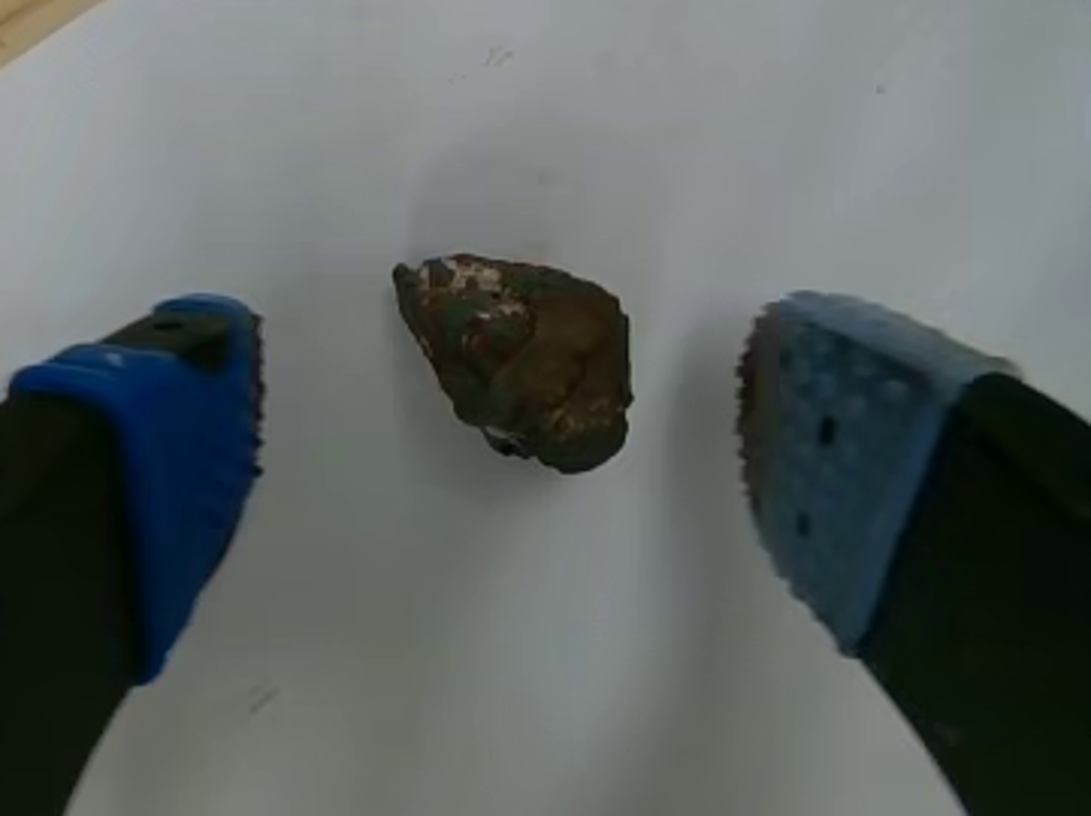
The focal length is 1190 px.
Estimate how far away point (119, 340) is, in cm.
11.5
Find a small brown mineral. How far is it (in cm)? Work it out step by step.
Position in the image: (521, 358)
Endpoints: (430, 364), (630, 364)
Apparent span = 630 - 430 = 200 px
Physical span ≈ 1.9 cm
Depth = focal length × physical span / apparent span = 1190 × 1.9 / 200 = 11.3 cm
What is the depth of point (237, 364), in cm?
12.0
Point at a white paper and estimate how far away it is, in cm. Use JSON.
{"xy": [696, 4], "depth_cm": 11.9}
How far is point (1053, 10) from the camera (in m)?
0.125
